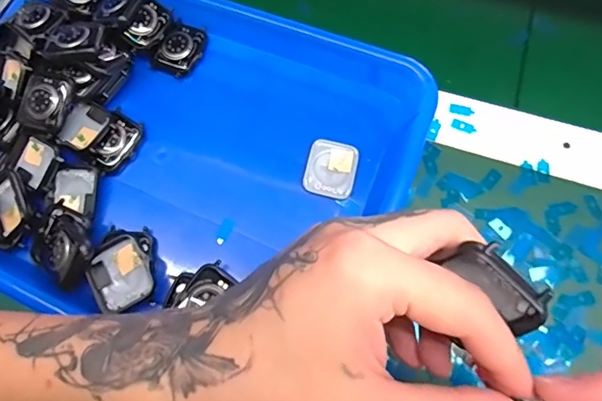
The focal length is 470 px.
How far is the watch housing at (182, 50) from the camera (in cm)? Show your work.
Edge pixels: (190, 25), (170, 74)
Real size ≈ 4.1 cm
Apparent size = √((190 − 170)² + (74 − 25)²) = 53 px
Distance from the camera = focal length × real size ÷ apparent size = 470 × 4.1 ÷ 53 = 36.4 cm
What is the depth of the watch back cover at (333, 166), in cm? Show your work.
Edge pixels: (337, 142), (324, 197)
Real size ≈ 3.9 cm
Apparent size = √((337 − 324)² + (197 − 142)²) = 57 px
Distance from the camera = focal length × real size ÷ apparent size = 470 × 3.9 ÷ 57 = 32.2 cm
